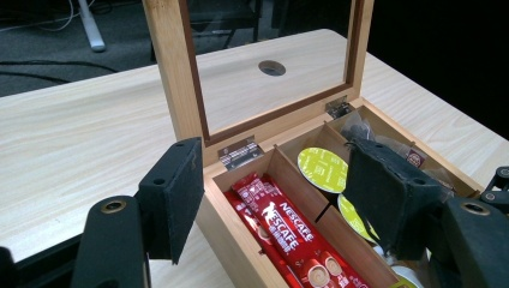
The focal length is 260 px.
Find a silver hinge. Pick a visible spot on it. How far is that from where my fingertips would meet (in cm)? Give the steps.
Where the fingertips would meet: pixel (276, 161), depth ≈ 11.4 cm
Silver hinge: pixel (243, 151), depth ≈ 22.9 cm
Forward = object depth - fingertip depth = 22.9 - 11.4 = 11.5 cm
Right of the fingertips ≈ -2.0 cm
Down from the fingertips ≈ -0.1 cm
Straight-line distance = sqrt(forward^2 + right^2 + down^2) = sqrt(11.5^2 + (-2.0)^2 + (-0.1)^2) = 11.7 cm
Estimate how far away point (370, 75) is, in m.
0.509
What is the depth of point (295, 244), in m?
0.197
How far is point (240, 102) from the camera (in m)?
0.223
